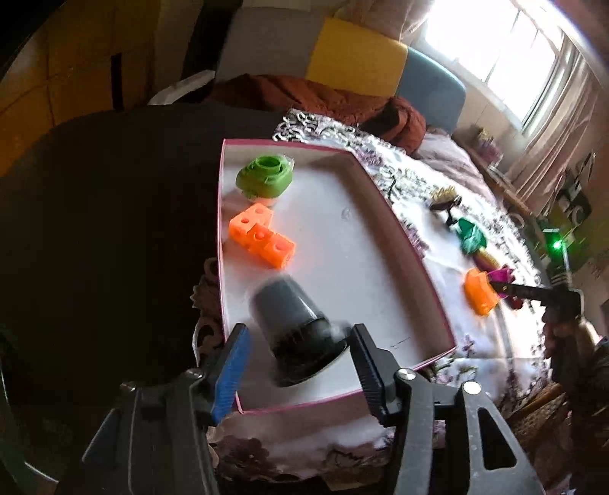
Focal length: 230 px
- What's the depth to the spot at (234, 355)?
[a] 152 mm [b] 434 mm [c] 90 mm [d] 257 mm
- [c] 90 mm
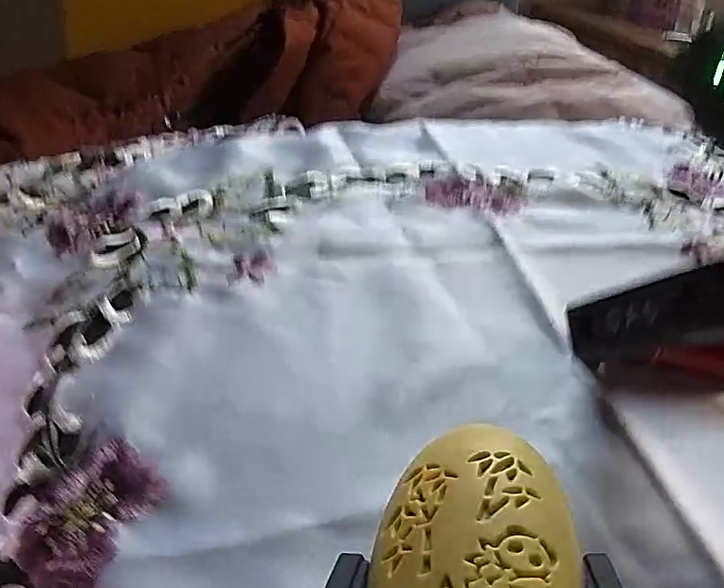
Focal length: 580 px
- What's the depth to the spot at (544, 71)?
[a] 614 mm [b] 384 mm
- [a] 614 mm
